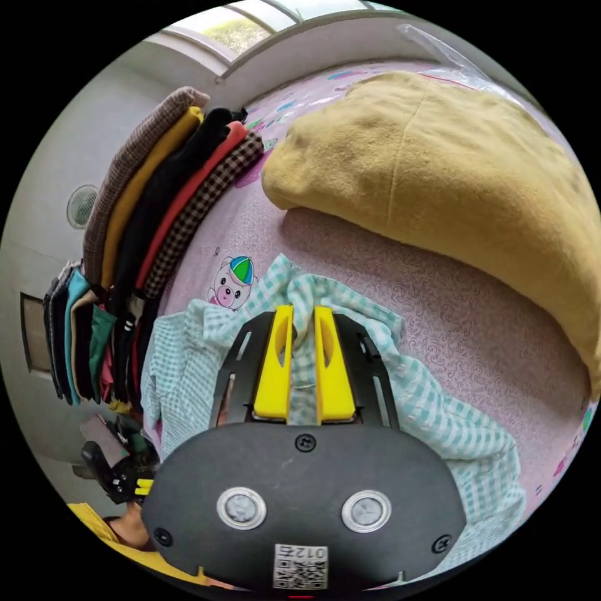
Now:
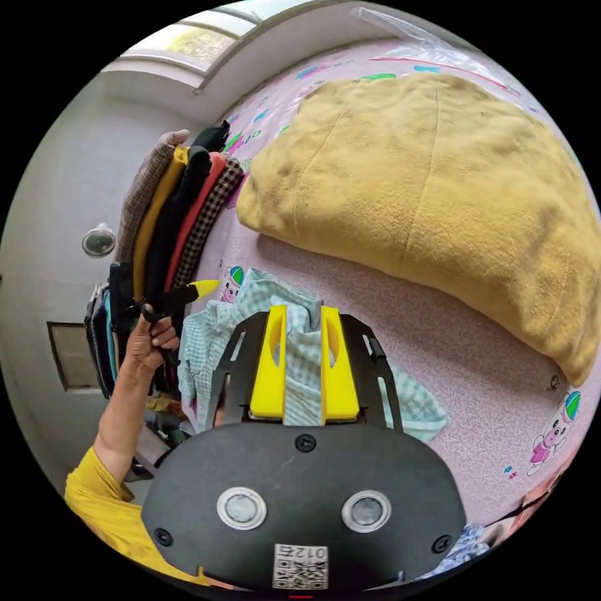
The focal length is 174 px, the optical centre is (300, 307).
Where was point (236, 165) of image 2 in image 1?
[258, 139]
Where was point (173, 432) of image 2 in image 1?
[134, 436]
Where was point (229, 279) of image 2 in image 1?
[227, 273]
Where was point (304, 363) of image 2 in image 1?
hidden
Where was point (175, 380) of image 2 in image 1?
[138, 391]
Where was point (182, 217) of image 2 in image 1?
[178, 186]
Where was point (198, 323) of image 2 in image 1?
[173, 329]
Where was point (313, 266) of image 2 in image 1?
[385, 266]
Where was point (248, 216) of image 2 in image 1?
[286, 179]
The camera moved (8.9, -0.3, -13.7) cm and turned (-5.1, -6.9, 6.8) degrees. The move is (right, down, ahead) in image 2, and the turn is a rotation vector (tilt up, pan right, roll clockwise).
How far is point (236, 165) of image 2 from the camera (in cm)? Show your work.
Same point in image 1: (258, 139)
Lens distortion: too large to triangulate
Depth by eye ≈ 45.9 cm
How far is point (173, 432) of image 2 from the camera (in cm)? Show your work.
Same point in image 1: (134, 436)
Lens distortion: too large to triangulate
Depth by eye ≈ 225.3 cm
